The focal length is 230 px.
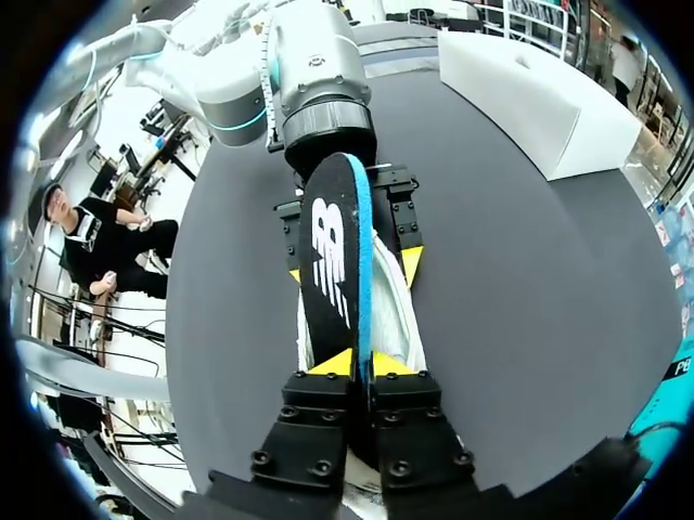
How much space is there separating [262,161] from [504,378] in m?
0.508

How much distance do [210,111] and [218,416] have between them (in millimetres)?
395

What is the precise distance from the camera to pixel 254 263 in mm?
287

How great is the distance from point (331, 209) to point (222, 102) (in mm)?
224

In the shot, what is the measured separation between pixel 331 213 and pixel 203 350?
0.974 feet

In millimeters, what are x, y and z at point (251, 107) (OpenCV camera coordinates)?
(-141, -199, 208)

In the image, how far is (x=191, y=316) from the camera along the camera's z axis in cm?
28.0

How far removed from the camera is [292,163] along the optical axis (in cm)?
14.7

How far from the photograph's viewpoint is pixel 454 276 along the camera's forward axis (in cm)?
22.2

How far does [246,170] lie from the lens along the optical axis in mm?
388

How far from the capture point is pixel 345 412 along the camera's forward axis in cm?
7.0

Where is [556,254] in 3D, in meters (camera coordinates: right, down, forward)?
(0.233, -0.015, 0.201)

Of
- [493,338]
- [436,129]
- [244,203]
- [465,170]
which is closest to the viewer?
[493,338]

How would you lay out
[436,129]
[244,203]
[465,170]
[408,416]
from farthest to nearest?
[244,203]
[436,129]
[465,170]
[408,416]

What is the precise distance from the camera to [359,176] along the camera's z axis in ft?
0.318

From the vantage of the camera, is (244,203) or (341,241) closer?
(341,241)

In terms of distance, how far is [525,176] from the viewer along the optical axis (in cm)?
24.9

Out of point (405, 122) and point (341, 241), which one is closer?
point (341, 241)

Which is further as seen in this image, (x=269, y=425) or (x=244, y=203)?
(x=244, y=203)

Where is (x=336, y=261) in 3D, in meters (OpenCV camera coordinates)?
(-0.013, -0.002, 0.110)

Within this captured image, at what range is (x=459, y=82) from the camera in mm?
330

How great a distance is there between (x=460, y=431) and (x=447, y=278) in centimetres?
15.9

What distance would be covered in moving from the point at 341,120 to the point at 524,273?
230 mm
